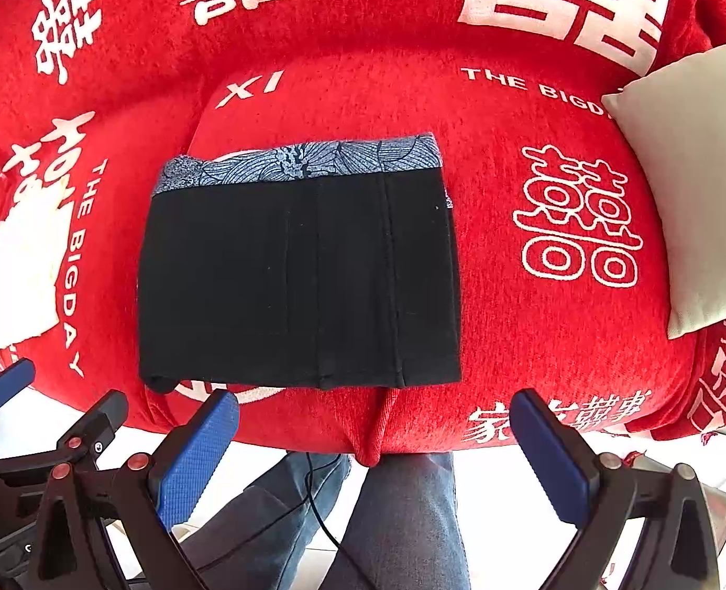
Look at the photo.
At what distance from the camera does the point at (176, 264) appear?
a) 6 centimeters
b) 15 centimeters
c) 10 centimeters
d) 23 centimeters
d
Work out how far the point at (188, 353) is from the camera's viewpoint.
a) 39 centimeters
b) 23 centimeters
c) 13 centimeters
b
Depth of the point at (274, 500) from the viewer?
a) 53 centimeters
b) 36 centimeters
b
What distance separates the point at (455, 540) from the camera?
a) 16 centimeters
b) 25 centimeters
b
